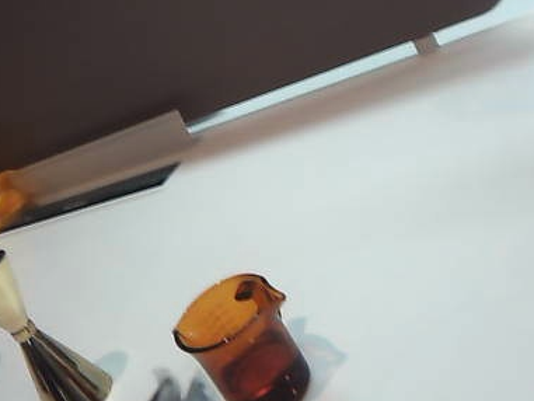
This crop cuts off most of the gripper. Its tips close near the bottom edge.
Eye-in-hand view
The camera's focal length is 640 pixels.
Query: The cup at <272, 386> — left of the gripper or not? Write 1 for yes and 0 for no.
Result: 0
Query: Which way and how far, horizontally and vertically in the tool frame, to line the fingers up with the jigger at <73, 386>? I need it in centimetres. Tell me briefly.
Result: Go 11.3 cm to the left and 29.1 cm down.
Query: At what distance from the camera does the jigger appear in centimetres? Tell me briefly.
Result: I'd estimate 43.9 cm.
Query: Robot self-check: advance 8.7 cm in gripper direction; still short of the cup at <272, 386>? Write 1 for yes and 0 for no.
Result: 1
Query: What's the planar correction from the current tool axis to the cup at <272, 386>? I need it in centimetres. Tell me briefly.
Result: Go 2.0 cm to the right and 20.8 cm down.
